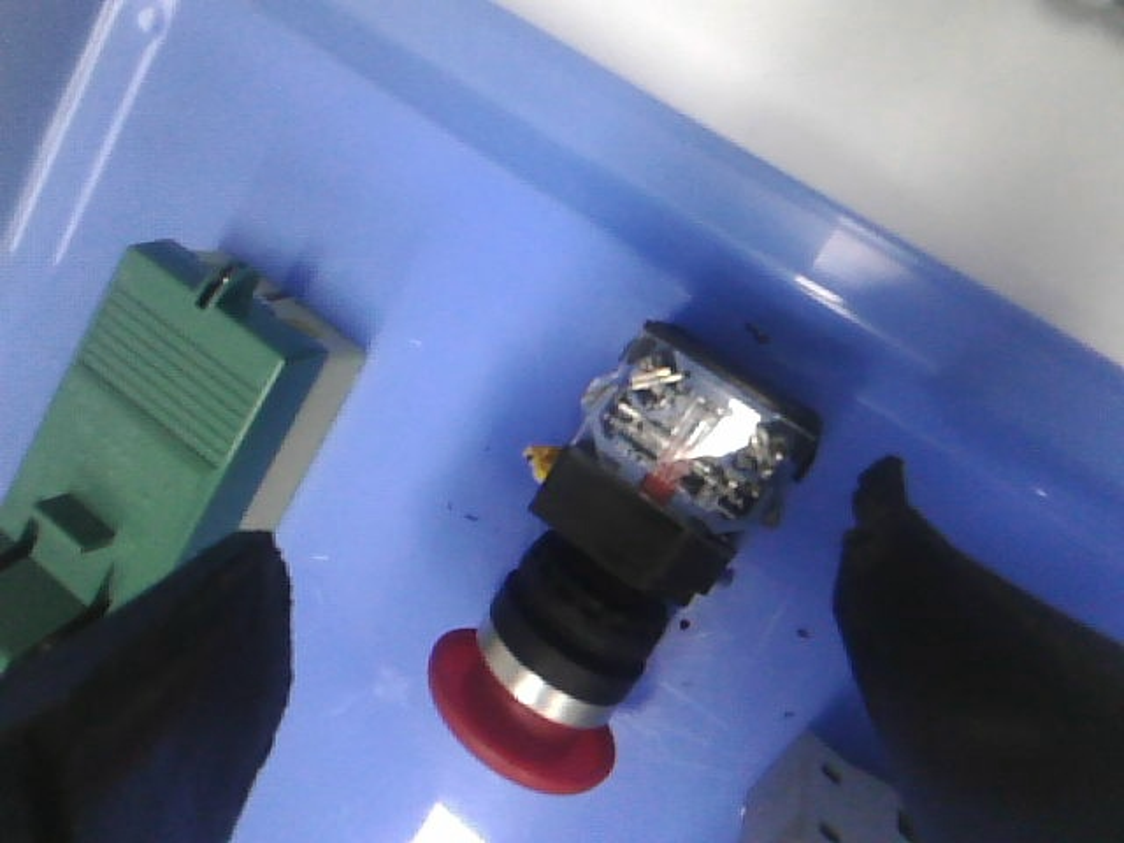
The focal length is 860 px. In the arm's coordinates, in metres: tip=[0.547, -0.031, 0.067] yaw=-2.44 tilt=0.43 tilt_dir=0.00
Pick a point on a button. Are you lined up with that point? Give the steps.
Button: at (615, 569)
Where the gripper would land: (599, 589)
Error right in the image ≈ 0.003 m
Error up in the image ≈ 0.003 m
Image right, in the arm's axes = (cos(yaw), sin(yaw)) = (cos(-2.44), sin(-2.44)) = (-0.764, -0.645)
Image up, in the arm's axes = (-sin(yaw), cos(yaw)) = (0.645, -0.764)
Move = error right * image right + error up * image up = 0.003 * (-0.764, -0.645) + 0.003 * (0.645, -0.764) = (0.000, -0.004) m
Target = tip + move = (0.547, -0.031) + (0.000, -0.004) = (0.547, -0.035) m
Distance to move = sqrt(0.000^2 + (-0.004)^2) = 0.004 m
Lined up (within 0.02 m)? 0.004 < 0.02, so yes
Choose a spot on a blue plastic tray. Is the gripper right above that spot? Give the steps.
Blue plastic tray: at (441, 230)
Where the gripper would land: (599, 589)
Error right in the image ≈ -0.041 m
Error up in the image ≈ 0.057 m
Image right, in the arm's axes = (cos(yaw), sin(yaw)) = (cos(-2.44), sin(-2.44)) = (-0.764, -0.645)
Image up, in the arm's axes = (-sin(yaw), cos(yaw)) = (0.645, -0.764)
Move = error right * image right + error up * image up = -0.041 * (-0.764, -0.645) + 0.057 * (0.645, -0.764) = (0.068, -0.017) m
Target = tip + move = (0.547, -0.031) + (0.068, -0.017) = (0.615, -0.048) m
Distance to move = sqrt(0.068^2 + (-0.017)^2) = 0.070 m
Lined up (within 0.02 m)? 0.070 >= 0.02, so no
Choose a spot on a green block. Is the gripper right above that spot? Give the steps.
Green block: at (167, 424)
Where the gripper would land: (599, 589)
Error right in the image ≈ -0.078 m
Error up in the image ≈ 0.020 m
Image right, in the arm's axes = (cos(yaw), sin(yaw)) = (cos(-2.44), sin(-2.44)) = (-0.764, -0.645)
Image up, in the arm's axes = (-sin(yaw), cos(yaw)) = (0.645, -0.764)
Move = error right * image right + error up * image up = -0.078 * (-0.764, -0.645) + 0.020 * (0.645, -0.764) = (0.072, 0.035) m
Target = tip + move = (0.547, -0.031) + (0.072, 0.035) = (0.619, 0.004) m
Distance to move = sqrt(0.072^2 + 0.035^2) = 0.080 m
Lined up (within 0.02 m)? 0.080 >= 0.02, so no
